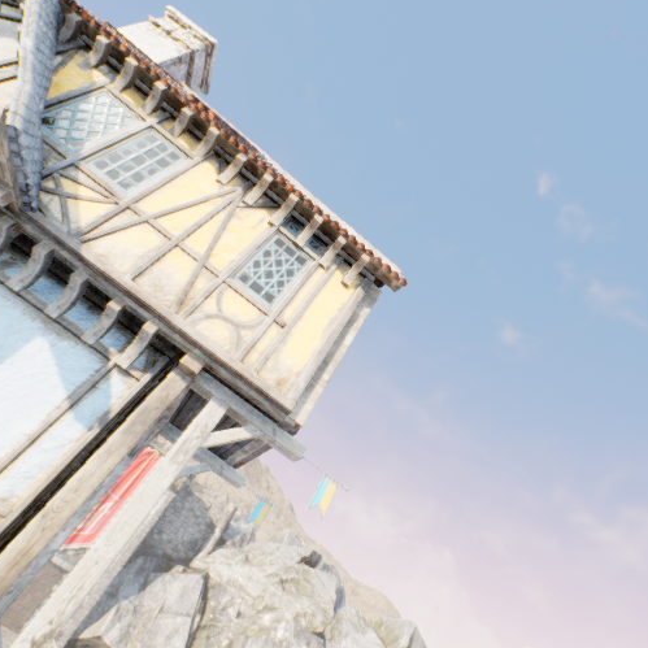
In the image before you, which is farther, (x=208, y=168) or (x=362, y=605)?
(x=362, y=605)

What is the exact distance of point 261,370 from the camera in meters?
5.64

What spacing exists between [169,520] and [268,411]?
39.6 metres

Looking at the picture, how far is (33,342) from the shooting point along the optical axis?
5.17 metres

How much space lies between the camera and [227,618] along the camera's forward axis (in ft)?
116

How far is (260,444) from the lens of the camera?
6.60 metres

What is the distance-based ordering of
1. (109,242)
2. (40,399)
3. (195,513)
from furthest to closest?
(195,513)
(109,242)
(40,399)

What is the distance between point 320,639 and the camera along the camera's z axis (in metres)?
34.0

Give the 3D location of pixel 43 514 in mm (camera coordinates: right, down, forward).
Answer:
(-2754, 1874, 4370)

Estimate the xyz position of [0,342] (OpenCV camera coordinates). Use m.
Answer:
(-3.66, 0.20, 5.03)

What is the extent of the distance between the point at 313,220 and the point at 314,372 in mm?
2544

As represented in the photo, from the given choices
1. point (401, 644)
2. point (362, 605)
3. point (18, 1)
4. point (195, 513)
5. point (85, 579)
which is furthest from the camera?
point (362, 605)

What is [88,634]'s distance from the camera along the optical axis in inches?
1237

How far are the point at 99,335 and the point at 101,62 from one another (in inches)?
174

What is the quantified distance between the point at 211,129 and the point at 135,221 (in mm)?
2025

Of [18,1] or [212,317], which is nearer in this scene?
[212,317]

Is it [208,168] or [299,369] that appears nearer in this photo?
[299,369]

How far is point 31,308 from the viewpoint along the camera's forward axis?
5317mm

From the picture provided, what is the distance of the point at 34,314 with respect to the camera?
209 inches

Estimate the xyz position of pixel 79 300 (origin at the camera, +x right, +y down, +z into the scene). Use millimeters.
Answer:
(-3125, -313, 5597)

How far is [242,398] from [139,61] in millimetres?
5340

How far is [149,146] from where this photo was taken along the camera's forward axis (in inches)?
253

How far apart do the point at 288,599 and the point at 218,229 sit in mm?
39537
